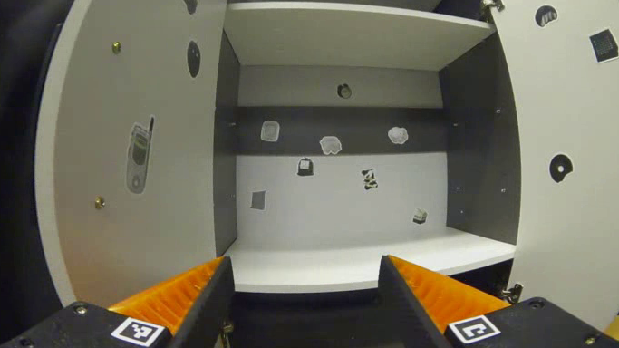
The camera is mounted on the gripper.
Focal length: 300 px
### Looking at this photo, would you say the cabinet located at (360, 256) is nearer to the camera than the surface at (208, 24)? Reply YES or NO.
NO

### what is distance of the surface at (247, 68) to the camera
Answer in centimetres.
That's 59.5 cm.

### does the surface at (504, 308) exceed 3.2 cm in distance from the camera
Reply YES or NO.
YES

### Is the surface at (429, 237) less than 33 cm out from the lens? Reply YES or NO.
NO

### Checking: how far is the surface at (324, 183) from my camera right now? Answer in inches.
About 24.8 in from the camera.

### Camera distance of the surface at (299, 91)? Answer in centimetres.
Close to 60.7 cm.

